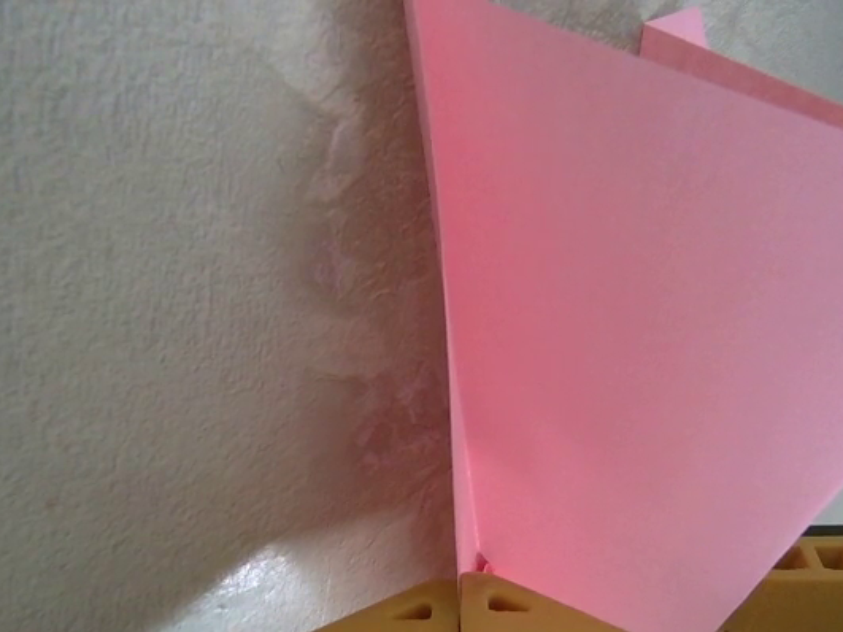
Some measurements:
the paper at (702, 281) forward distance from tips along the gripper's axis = 1.7in
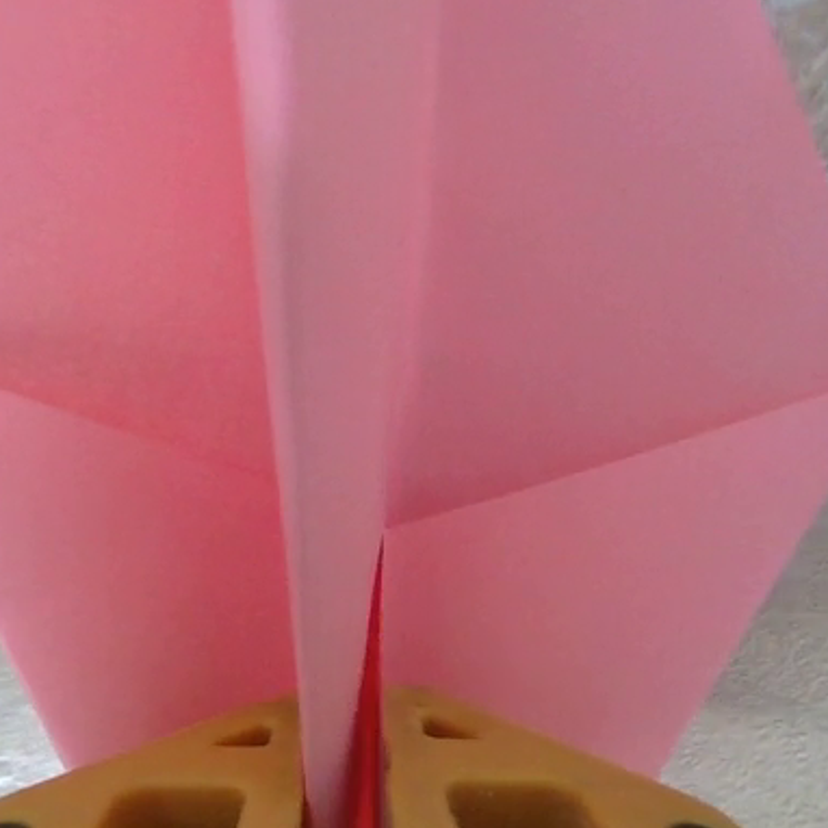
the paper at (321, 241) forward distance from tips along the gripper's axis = 0.5in
